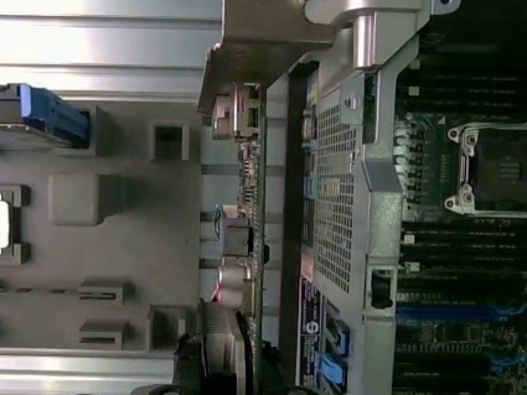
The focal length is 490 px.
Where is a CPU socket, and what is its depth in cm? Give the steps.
Pixel: (510, 161)
Opposite edges: (507, 124), (507, 217)
Span in pixels = 217 - 124 = 93 px
Real span: about 7.5 cm
Distance = focal length * real span / span in pixels = 490 * 7.5 / 93 = 39.5 cm
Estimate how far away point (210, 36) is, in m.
0.404
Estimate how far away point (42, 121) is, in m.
0.268
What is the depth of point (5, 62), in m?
0.406
